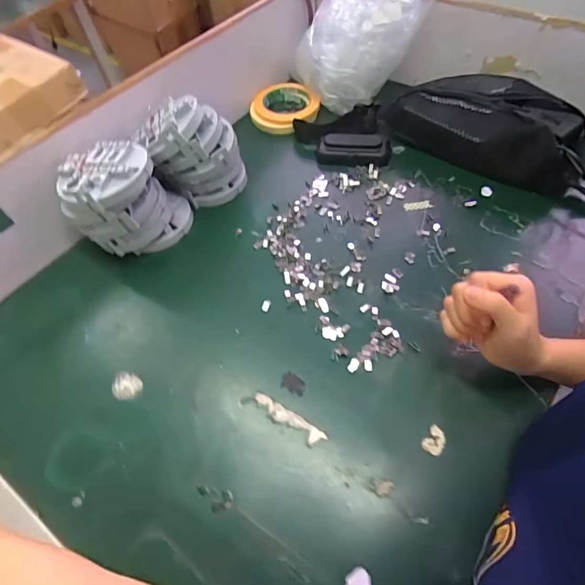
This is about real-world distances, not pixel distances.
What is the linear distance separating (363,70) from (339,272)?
335 millimetres

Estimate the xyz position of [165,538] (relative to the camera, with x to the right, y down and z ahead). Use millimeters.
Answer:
(-107, 208, 343)

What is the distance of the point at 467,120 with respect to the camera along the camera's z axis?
0.543m

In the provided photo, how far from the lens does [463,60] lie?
0.641 meters

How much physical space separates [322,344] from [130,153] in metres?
0.305

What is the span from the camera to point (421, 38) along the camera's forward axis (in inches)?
24.19

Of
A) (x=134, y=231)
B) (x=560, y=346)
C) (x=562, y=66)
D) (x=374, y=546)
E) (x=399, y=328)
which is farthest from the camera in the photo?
(x=562, y=66)

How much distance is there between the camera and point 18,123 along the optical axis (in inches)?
24.90

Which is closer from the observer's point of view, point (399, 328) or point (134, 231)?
point (399, 328)

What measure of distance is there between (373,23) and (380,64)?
2.32 inches

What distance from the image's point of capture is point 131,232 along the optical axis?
49.3cm

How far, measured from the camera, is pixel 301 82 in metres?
0.709

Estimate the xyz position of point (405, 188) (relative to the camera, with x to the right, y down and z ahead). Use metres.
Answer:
(0.159, -0.146, 0.568)

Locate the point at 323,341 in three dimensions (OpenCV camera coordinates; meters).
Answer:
(0.035, 0.054, 0.442)

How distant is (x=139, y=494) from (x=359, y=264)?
0.333 meters

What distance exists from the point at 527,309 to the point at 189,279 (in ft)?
1.206

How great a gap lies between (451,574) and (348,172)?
0.489 m

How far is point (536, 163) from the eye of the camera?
0.521 metres

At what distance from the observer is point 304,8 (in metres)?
0.652

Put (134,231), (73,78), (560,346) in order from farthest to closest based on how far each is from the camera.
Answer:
(73,78), (134,231), (560,346)

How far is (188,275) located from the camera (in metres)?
0.508

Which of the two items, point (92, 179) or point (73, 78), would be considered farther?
point (73, 78)

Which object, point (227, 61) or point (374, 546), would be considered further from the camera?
point (227, 61)
